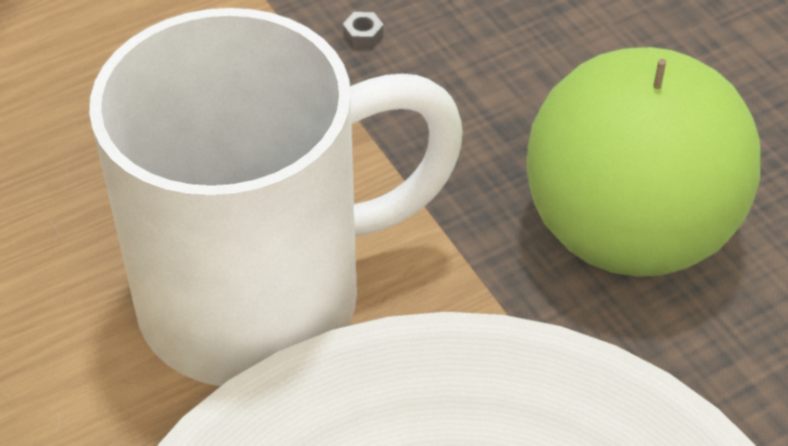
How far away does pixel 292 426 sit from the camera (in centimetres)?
41.5

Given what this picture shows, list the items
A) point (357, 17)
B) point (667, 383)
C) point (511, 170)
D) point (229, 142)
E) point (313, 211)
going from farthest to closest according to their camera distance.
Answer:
1. point (357, 17)
2. point (511, 170)
3. point (229, 142)
4. point (667, 383)
5. point (313, 211)

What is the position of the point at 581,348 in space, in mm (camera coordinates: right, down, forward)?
(55, 37, 425)

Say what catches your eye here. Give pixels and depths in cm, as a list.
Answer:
- mug (265, 234): 38.6 cm

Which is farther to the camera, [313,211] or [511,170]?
[511,170]

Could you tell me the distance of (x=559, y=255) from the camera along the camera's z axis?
0.473m

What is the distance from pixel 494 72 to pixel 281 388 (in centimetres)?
16.5

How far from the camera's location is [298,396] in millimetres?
419

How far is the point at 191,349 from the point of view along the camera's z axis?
42.8 cm

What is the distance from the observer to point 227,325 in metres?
0.415

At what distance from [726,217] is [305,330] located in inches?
5.12

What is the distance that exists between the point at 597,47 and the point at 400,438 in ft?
0.614

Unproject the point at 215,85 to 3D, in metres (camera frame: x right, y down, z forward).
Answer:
(-0.054, -0.041, 0.434)

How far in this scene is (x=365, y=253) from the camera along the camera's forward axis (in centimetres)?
47.3

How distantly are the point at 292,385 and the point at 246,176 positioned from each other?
0.262 ft

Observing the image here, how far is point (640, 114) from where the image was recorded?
1.387 feet

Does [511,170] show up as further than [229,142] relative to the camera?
Yes

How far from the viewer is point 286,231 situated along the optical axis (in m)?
0.390
